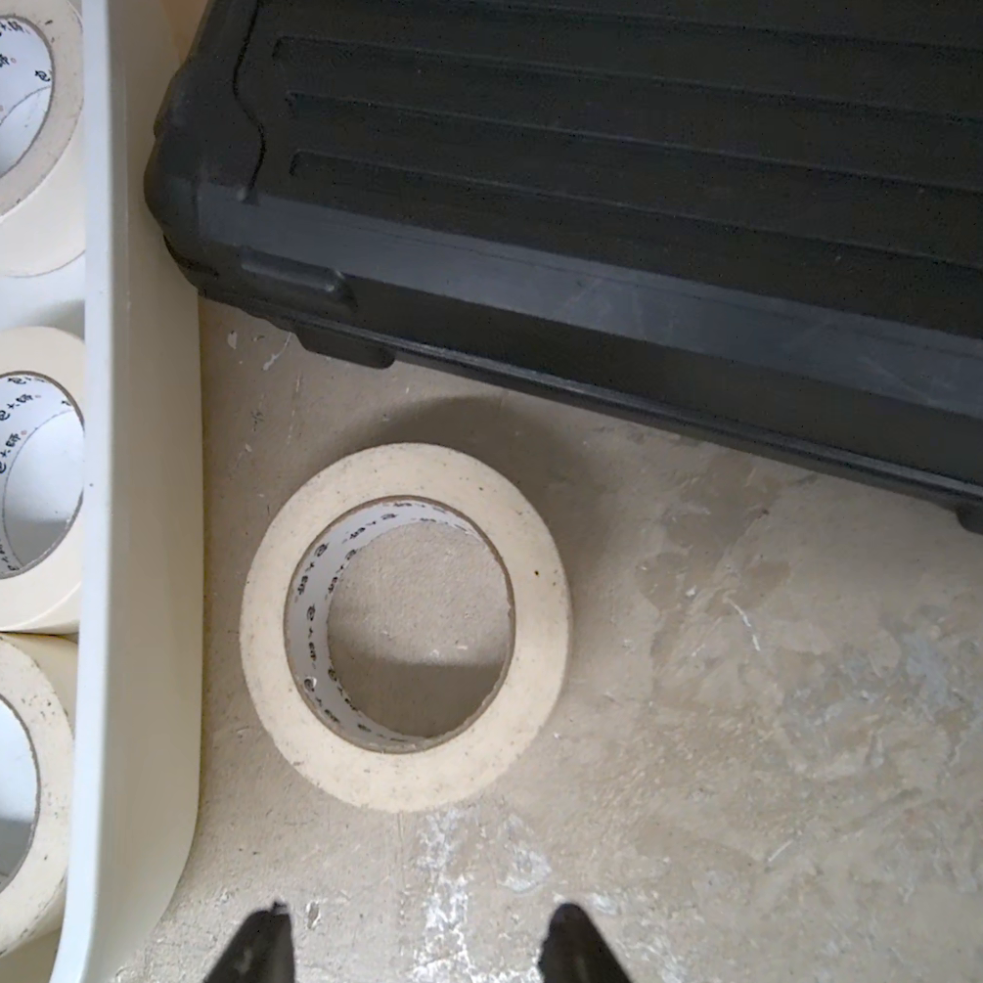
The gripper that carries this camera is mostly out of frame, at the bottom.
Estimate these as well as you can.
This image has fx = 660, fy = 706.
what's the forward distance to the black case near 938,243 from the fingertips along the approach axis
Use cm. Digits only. 11.0
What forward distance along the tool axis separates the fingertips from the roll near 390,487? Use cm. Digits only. 15.0
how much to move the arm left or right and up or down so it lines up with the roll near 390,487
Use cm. left 0.8 and up 1.1
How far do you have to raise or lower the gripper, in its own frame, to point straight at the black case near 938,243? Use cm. up 8.3
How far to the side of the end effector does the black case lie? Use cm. right 12.4
